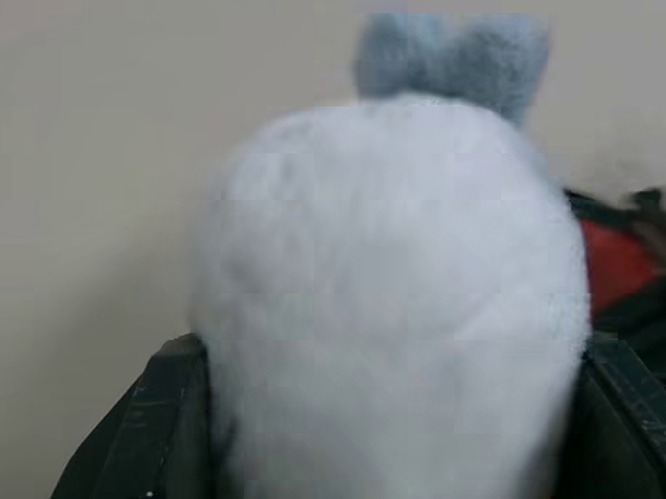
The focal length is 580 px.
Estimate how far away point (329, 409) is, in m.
0.07
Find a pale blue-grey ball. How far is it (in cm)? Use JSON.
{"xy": [387, 345], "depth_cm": 6.9}
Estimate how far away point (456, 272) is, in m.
0.07
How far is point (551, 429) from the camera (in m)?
0.08
